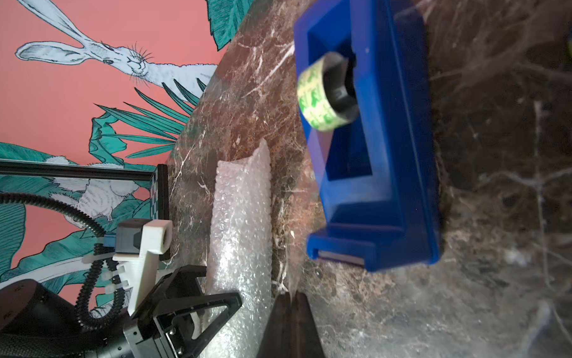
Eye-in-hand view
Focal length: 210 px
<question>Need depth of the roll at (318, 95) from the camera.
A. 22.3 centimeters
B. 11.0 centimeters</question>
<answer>B</answer>
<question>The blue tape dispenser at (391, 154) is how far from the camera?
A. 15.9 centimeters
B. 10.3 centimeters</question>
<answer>B</answer>
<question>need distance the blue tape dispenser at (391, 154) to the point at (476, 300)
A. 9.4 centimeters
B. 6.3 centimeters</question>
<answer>A</answer>
